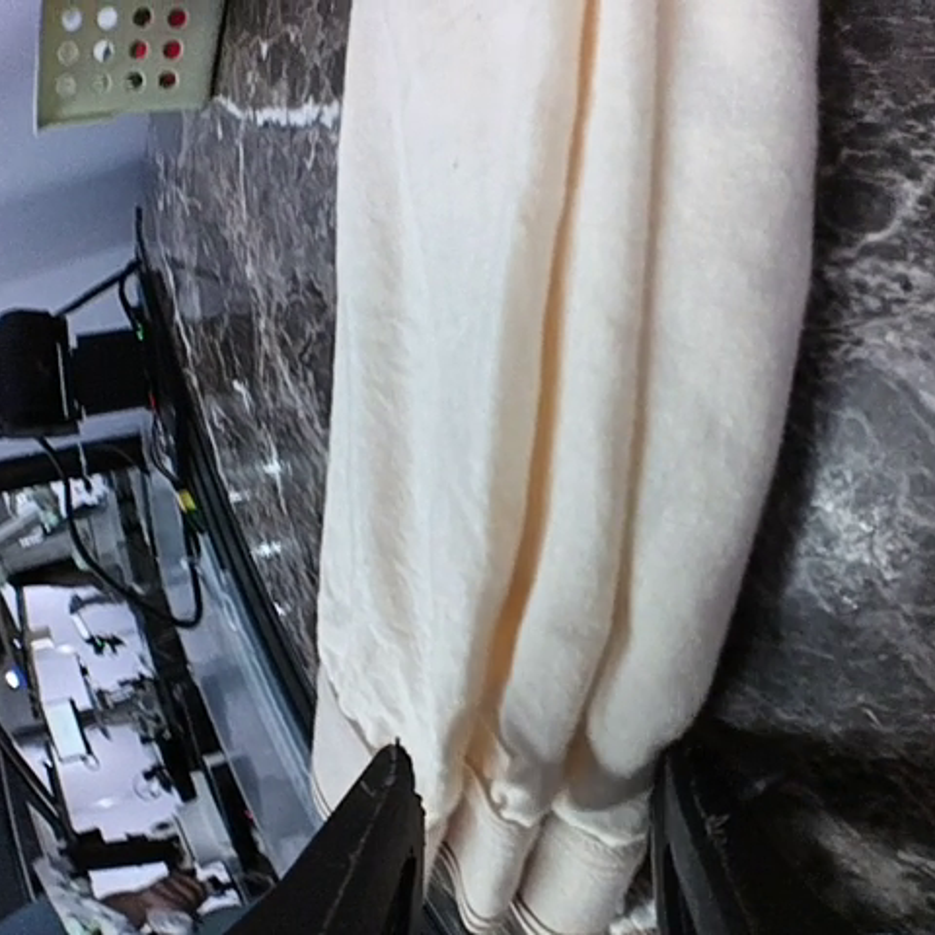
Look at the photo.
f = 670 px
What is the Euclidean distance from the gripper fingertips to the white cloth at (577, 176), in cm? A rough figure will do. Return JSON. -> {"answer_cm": 9}
